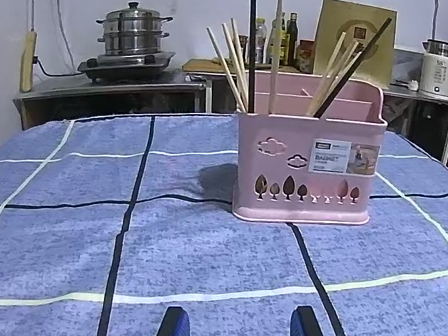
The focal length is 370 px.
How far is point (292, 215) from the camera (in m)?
0.372
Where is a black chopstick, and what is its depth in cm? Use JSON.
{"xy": [321, 105], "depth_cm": 31.6}
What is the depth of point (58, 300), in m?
0.247
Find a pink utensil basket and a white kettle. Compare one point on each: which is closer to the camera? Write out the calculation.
Pink utensil basket: at (301, 169), depth: about 35.0 cm
White kettle: at (436, 81), depth: about 121.6 cm
Compare the depths: 35.0 < 121.6
Closer: pink utensil basket
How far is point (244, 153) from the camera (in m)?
0.345
